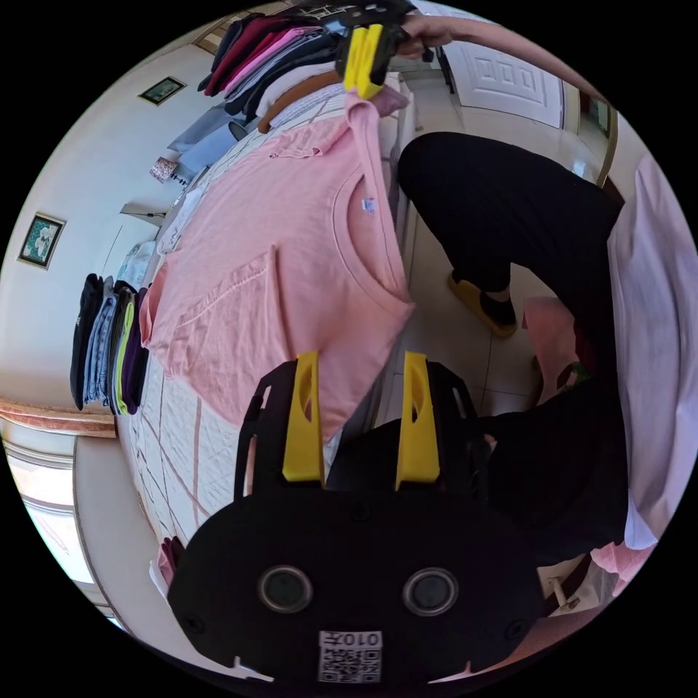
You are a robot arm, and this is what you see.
### Can you tell how much farther the camera is from the point at 446,273 than from the point at 512,226?
A. 32.0 cm
B. 49.7 cm
B. 49.7 cm

### Distance from camera to the point at 251,314 minus distance to the point at 285,459: what is it?
A. 12.8 cm
B. 21.3 cm
A. 12.8 cm

### Work out which of the point at 468,364 and the point at 469,226 is closer to the camera.
A. the point at 468,364
B. the point at 469,226
B. the point at 469,226

### what depth is the point at 281,232 at
A. 89.1 cm
B. 41.6 cm
C. 19.4 cm
D. 9.0 cm
C. 19.4 cm

### distance from the point at 281,232 to the point at 285,459?
A. 37.2 cm
B. 22.2 cm
B. 22.2 cm

